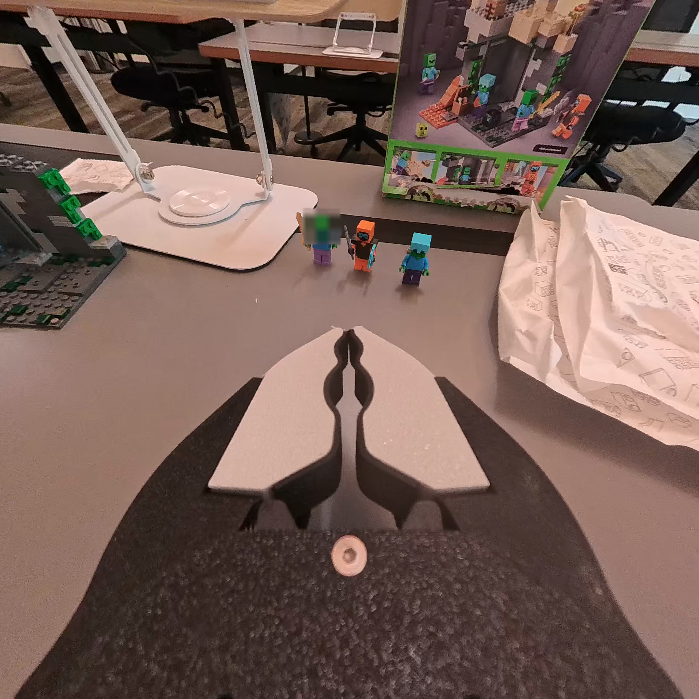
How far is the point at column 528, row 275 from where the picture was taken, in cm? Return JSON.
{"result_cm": 23.8}
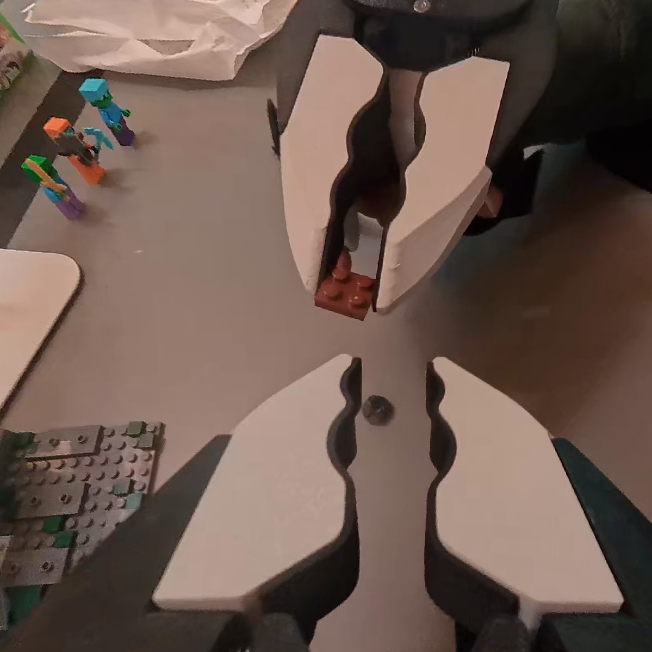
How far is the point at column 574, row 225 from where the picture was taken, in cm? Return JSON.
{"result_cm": 27.0}
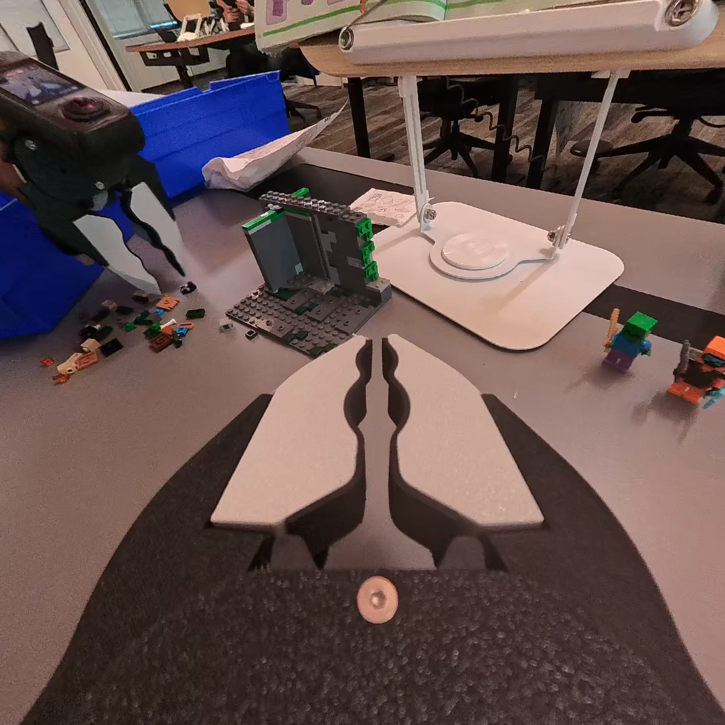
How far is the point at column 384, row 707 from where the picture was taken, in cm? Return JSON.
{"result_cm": 4.0}
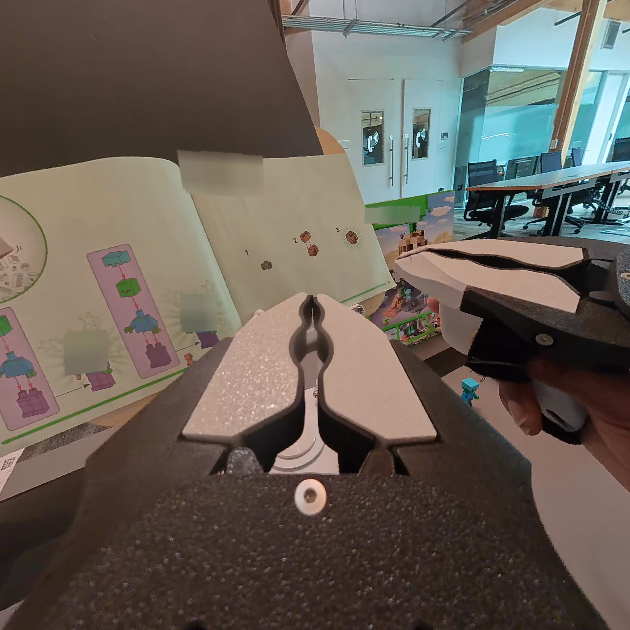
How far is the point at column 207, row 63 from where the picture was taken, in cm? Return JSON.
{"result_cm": 25.6}
